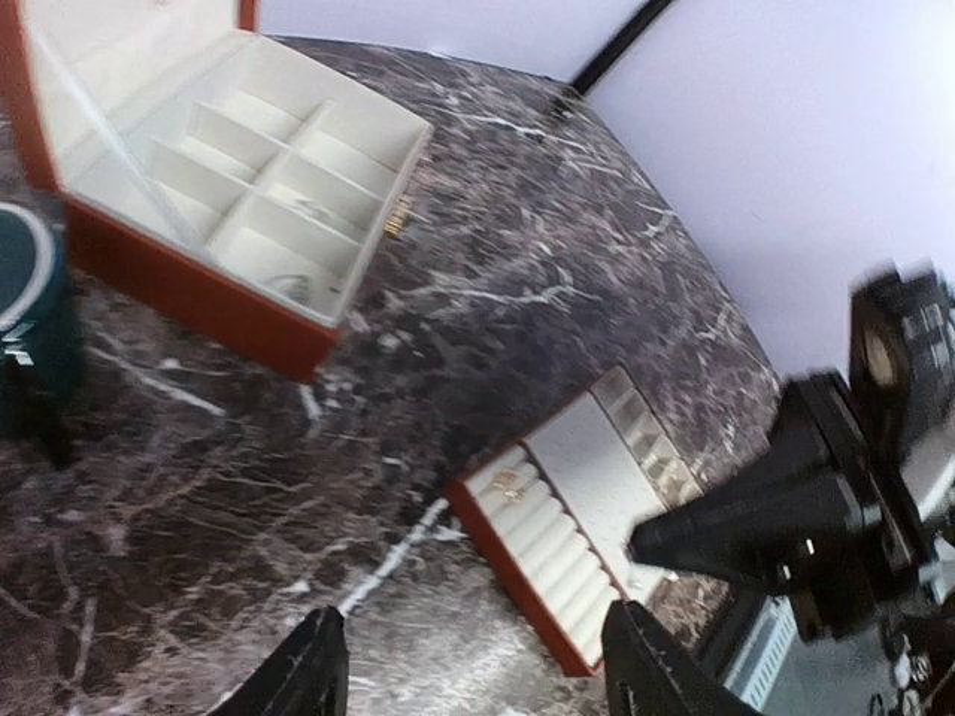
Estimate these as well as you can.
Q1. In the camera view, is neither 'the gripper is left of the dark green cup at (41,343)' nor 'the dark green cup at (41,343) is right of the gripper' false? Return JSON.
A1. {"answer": "no"}

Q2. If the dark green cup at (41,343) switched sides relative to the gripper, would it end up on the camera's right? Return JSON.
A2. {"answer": "yes"}

